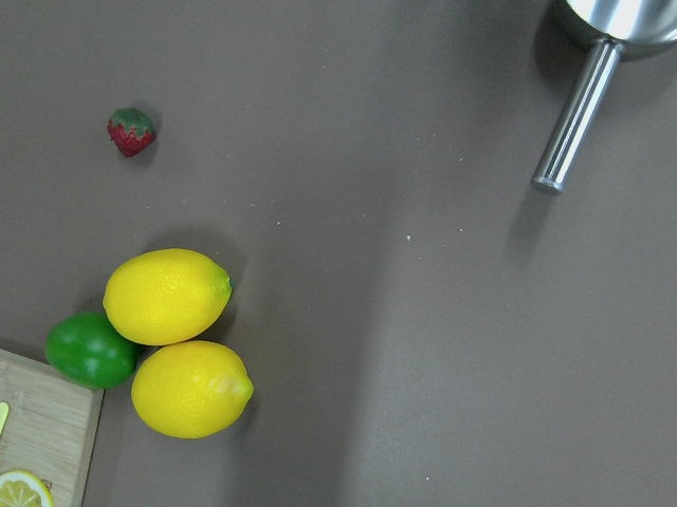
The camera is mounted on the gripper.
1. how far between the surface at (569, 121) and the surface at (523, 38)
(Unit: cm)
Approximately 8.9 centimetres
2. How far do you reckon the surface at (362, 343) is from the surface at (204, 356)? (Unit: cm)
Approximately 11.2 centimetres
3. Based on this photo, what's the distance between the surface at (442, 427) and the surface at (534, 129)? (Unit: cm)
Approximately 22.0 centimetres
4. is the camera less than 80 centimetres away from the surface at (523, 38)
Yes or no?
Yes
5. Depth to the surface at (204, 356), please. (Unit: cm)
Approximately 33.1 centimetres
